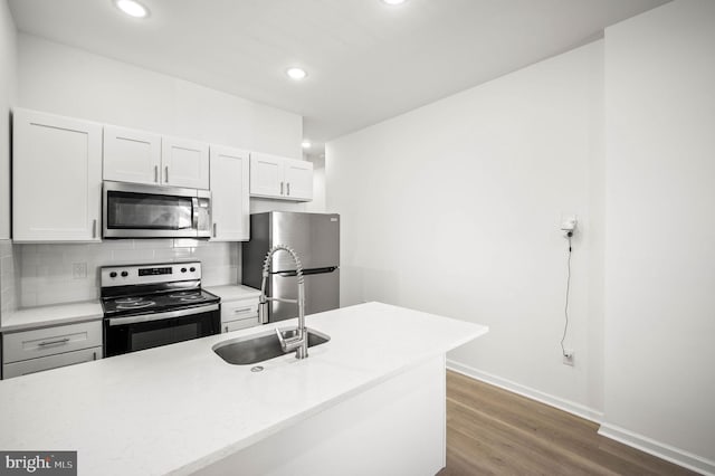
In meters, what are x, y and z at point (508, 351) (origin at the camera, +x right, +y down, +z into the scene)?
(1.38, 1.03, 2.94)

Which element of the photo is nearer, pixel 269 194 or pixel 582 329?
pixel 582 329

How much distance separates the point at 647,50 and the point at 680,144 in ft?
2.19

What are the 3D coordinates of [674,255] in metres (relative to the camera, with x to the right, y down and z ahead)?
(1.98, 0.11, 2.02)

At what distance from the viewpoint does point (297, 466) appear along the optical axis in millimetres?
1155

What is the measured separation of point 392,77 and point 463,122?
869 millimetres

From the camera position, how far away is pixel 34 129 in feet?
7.06

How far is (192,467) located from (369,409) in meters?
0.83

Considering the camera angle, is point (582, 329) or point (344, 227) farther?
point (344, 227)

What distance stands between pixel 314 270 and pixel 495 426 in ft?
6.67

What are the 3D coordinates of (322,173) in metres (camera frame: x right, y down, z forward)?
(-0.68, -1.24, 6.22)

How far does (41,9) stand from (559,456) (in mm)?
4366

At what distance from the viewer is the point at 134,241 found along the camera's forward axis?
2816mm

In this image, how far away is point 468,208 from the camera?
3.25m

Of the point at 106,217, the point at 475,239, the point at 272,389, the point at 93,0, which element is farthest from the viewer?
the point at 475,239

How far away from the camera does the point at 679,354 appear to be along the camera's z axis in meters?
1.99

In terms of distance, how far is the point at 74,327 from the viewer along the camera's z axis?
210 centimetres

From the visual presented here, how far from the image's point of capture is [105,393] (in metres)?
1.04

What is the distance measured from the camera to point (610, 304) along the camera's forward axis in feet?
7.38

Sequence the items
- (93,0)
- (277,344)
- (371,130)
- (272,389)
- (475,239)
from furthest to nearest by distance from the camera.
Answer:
(371,130) → (475,239) → (93,0) → (277,344) → (272,389)

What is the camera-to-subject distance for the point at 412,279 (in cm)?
380

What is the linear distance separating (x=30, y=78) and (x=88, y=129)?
586mm

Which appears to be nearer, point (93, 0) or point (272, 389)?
point (272, 389)
